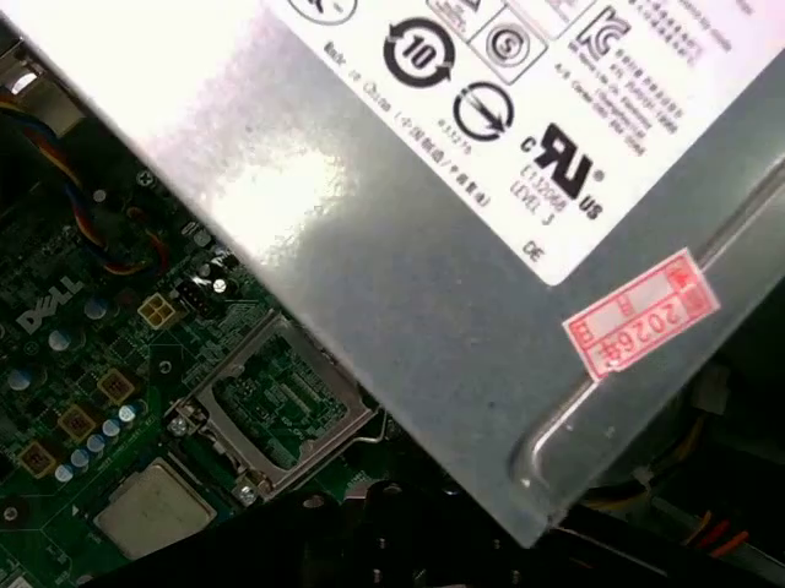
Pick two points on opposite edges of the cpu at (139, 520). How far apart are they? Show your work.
Actual size ≈ 3.5 cm
Edges: (111, 540), (193, 484)
Size in the image = √((193 − 111)² + (540 − 484)²) = 99 px
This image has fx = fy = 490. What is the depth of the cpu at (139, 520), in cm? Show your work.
Depth = focal length × actual size ÷ size in the image = 490 × 3.5 ÷ 99 = 17.3 cm
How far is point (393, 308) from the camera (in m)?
0.045
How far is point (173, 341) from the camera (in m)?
0.180
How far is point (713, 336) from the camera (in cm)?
4.7
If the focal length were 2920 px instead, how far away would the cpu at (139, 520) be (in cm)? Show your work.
Depth = focal length × actual size ÷ size in the image = 2920 × 3.5 ÷ 99 = 103.2 cm
